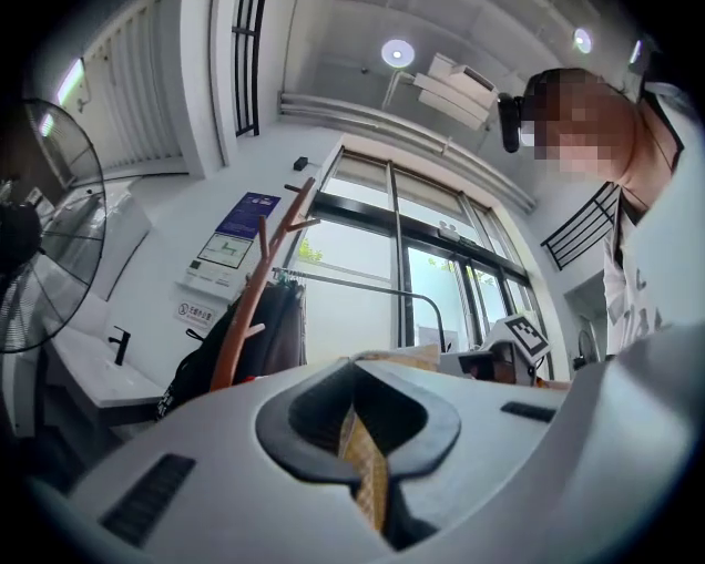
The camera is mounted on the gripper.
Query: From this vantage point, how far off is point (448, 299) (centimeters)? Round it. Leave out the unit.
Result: 151
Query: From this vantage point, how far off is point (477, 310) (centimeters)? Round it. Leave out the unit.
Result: 148
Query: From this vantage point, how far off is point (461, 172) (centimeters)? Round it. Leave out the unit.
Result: 274
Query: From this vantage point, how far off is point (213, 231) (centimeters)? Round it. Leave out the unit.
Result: 88
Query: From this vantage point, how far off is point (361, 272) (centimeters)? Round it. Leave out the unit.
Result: 147
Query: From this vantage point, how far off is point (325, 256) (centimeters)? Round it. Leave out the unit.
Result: 145
